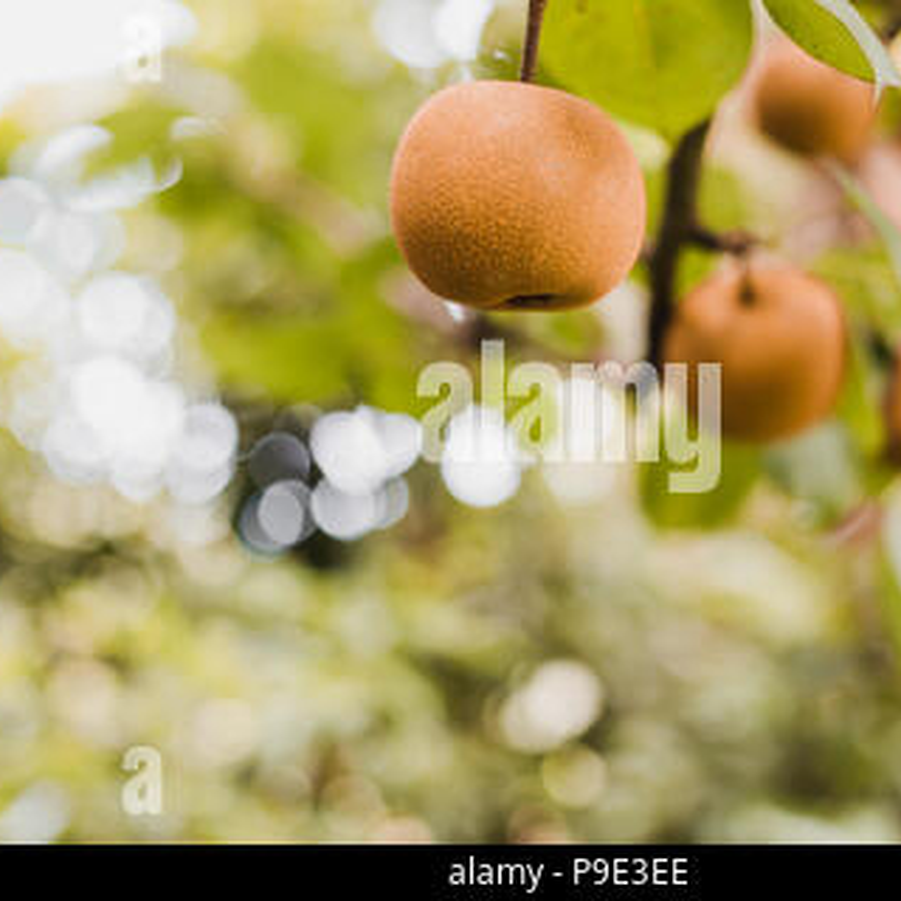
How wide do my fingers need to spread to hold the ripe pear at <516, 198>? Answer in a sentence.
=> I'd estimate 7.8 cm.
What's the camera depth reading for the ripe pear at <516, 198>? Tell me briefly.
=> Roughly 49.5 cm from the viewpoint.
